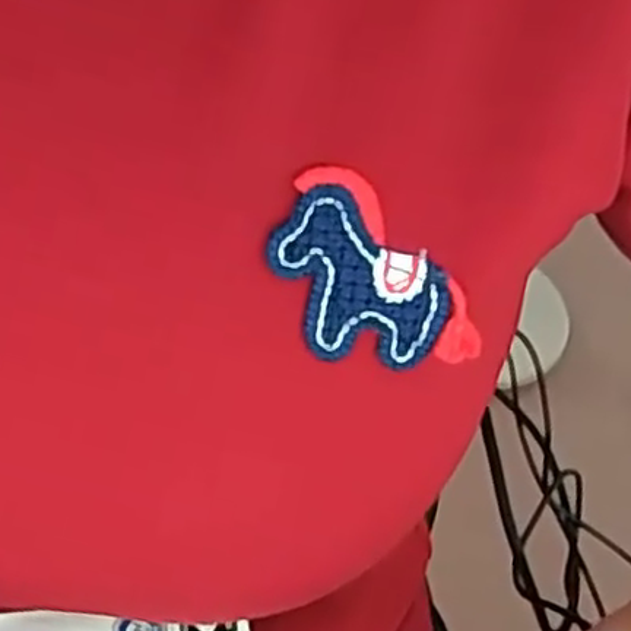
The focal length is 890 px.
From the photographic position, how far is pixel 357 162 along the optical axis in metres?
0.187

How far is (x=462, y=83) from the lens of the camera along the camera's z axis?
0.186 meters

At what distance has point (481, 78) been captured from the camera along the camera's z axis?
187 millimetres

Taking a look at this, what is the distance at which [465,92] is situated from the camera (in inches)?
7.36

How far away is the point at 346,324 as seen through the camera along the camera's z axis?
0.640 feet

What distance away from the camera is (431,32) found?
0.182 metres

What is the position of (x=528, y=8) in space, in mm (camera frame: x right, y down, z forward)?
(38, -58, 185)

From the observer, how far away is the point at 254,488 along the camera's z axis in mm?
225

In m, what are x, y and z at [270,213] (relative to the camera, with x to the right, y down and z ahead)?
(-0.010, -0.021, 0.187)

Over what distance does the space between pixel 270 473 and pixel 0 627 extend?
0.100 metres

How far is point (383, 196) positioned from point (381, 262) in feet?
0.045

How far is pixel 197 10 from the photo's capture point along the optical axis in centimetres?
17.5

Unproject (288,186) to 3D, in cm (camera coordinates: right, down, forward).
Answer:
(-0.7, -2.6, 18.6)

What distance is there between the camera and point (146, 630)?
257 millimetres
